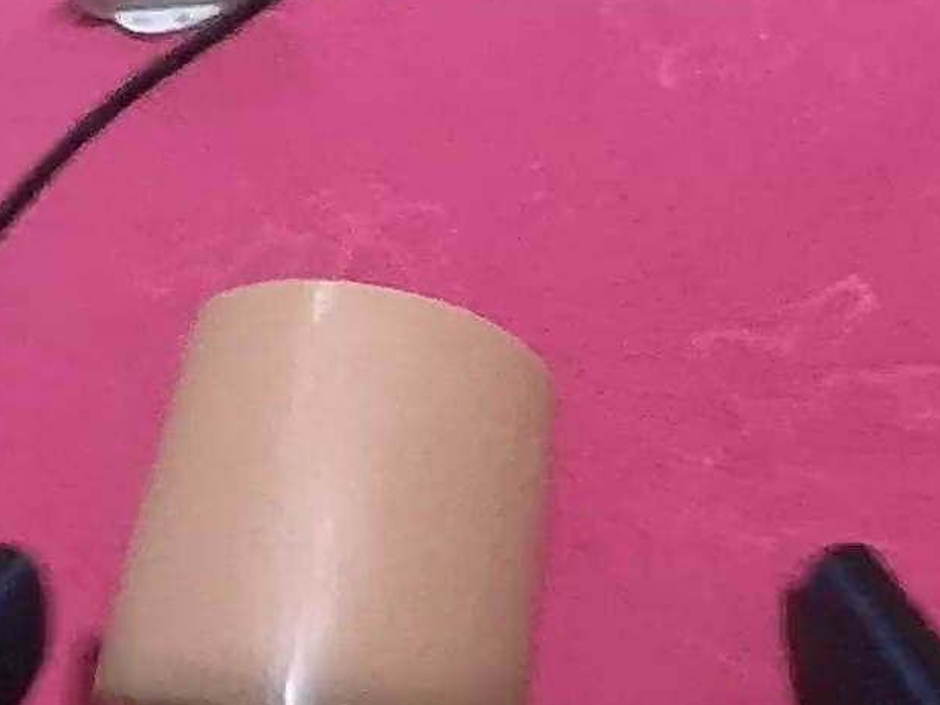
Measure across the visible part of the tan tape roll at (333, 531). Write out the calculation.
Real size ≈ 4.5 cm
Edge pixels: (148, 479), (541, 577)
Size in pixels = √((541 - 148)² + (577 - 479)²) = 405 px
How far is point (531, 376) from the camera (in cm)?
10.9
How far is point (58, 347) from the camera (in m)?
0.175
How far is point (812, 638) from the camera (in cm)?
10.7
